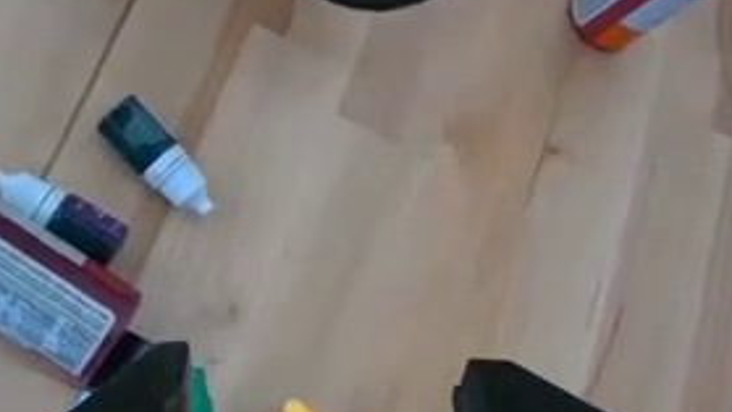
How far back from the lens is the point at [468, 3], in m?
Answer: 0.377
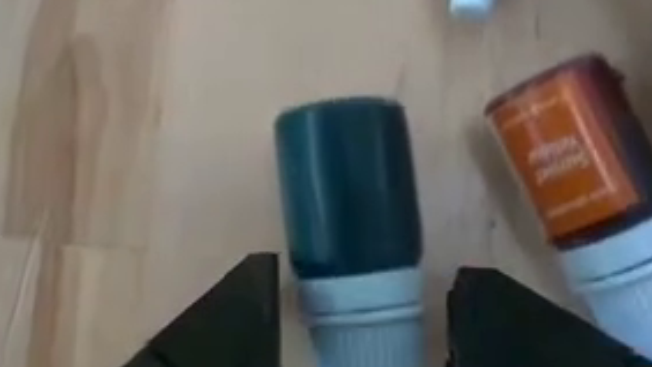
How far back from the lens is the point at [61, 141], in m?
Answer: 0.117
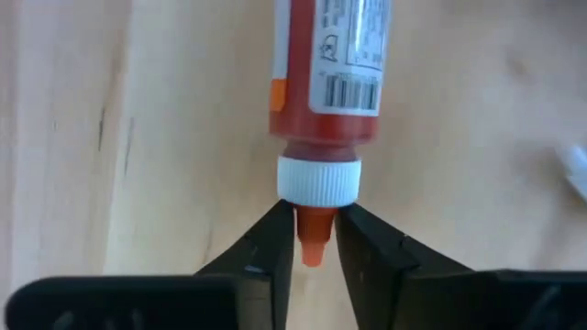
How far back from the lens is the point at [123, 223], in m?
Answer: 0.133
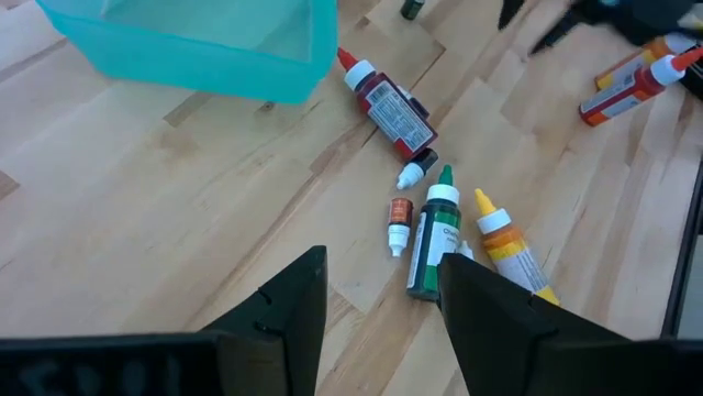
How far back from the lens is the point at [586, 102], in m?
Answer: 0.420
